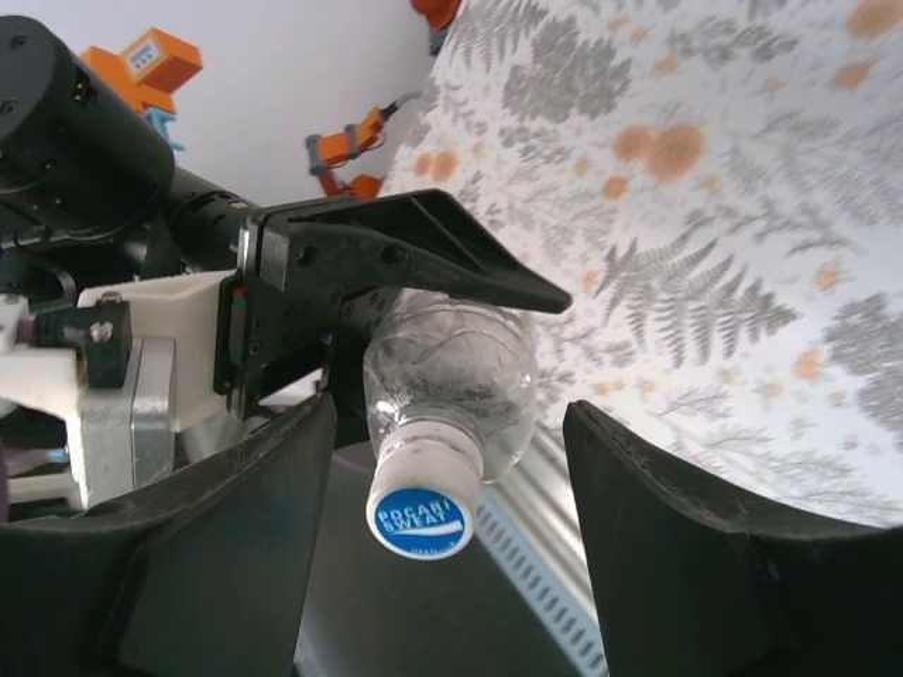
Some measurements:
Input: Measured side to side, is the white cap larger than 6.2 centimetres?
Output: No.
